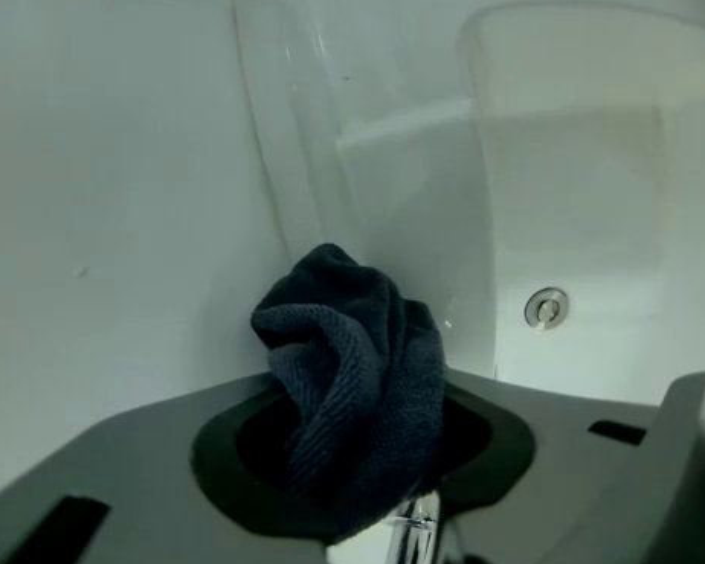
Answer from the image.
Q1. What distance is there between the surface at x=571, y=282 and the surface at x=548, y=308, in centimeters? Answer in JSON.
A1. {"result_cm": 4.7}

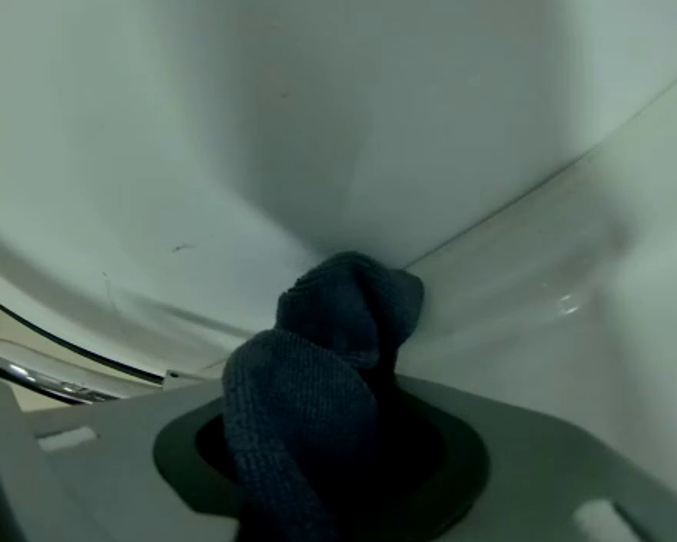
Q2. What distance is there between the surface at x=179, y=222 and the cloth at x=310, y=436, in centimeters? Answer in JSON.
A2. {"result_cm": 9.6}

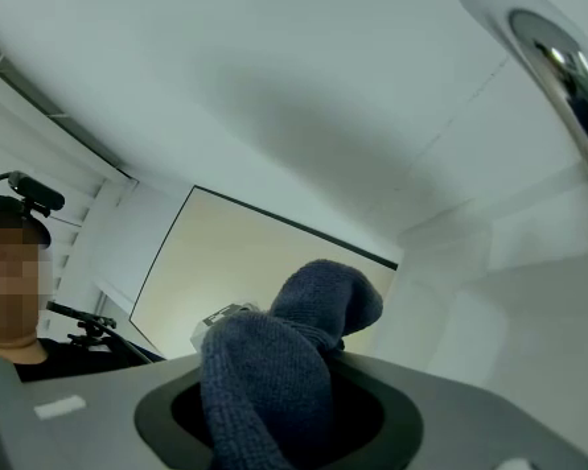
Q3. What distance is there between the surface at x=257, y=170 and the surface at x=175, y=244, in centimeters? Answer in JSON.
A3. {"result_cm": 70.5}

